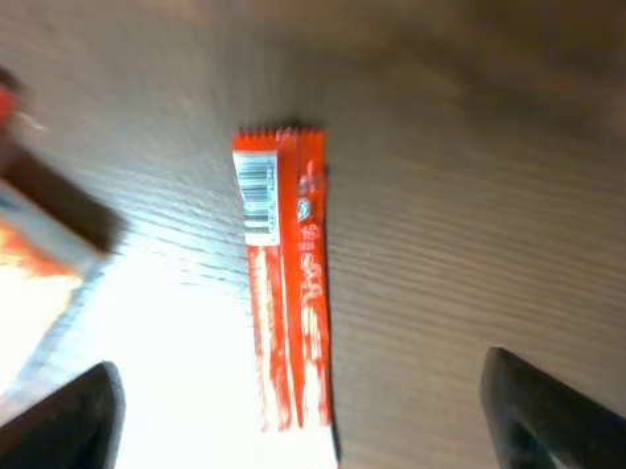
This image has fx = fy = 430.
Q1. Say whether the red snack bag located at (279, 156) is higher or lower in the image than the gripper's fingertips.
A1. The red snack bag located at (279, 156) is higher in the image.

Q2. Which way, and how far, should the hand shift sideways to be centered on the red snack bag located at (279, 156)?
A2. Should be 0.5 cm left.

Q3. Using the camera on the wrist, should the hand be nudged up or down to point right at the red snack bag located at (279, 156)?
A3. It has to go up to point at the red snack bag located at (279, 156).

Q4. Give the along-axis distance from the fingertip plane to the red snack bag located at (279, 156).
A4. 8.3 cm in the pointing direction.

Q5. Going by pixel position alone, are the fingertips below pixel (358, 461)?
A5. No.

